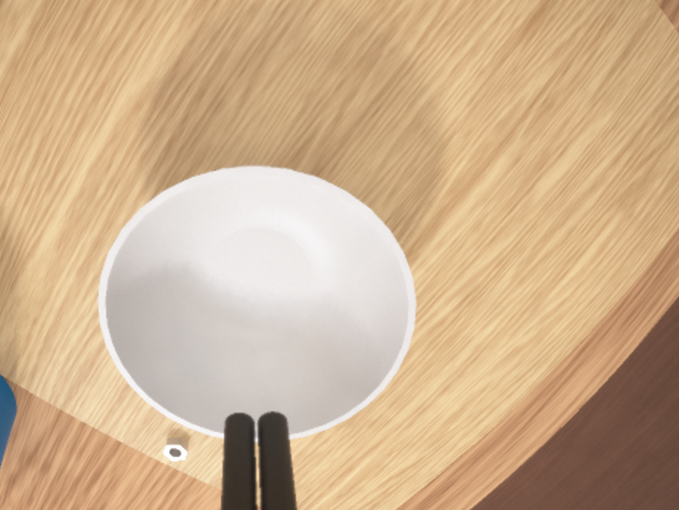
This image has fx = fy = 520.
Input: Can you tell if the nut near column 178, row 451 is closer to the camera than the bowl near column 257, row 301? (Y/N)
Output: N.
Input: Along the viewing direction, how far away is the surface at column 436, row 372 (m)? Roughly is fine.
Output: 0.28 metres.
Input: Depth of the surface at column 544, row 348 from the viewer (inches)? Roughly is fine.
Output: 11 inches.
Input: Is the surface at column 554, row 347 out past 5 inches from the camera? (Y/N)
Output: Y.
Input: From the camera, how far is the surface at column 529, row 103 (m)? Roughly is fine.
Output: 0.22 metres.
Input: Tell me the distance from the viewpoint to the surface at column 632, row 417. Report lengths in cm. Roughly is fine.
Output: 154 centimetres.
